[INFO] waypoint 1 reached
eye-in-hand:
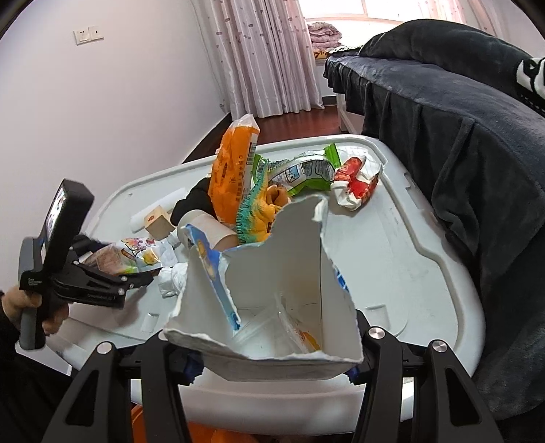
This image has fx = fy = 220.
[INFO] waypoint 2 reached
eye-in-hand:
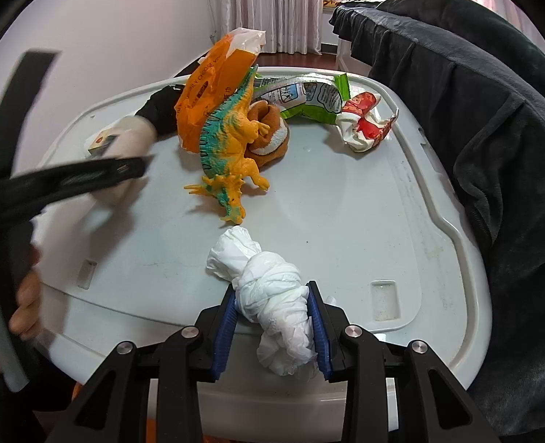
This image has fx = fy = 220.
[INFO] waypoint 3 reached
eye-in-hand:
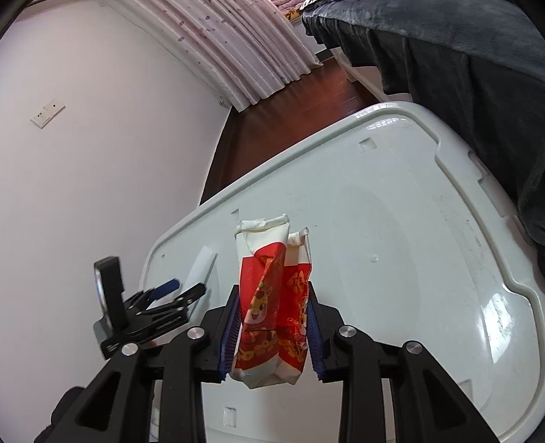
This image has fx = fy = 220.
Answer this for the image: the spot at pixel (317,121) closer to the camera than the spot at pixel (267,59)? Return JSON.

{"estimate": true}

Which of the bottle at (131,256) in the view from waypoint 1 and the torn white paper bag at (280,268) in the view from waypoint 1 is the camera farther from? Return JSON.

{"estimate": "bottle"}

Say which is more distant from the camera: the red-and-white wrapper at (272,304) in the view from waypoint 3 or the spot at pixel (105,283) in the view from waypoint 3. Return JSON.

{"estimate": "spot at pixel (105,283) in the view from waypoint 3"}

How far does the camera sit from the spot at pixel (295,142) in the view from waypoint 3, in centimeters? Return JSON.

{"estimate_cm": 111.6}

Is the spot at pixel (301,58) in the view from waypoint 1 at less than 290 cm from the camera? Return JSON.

{"estimate": true}

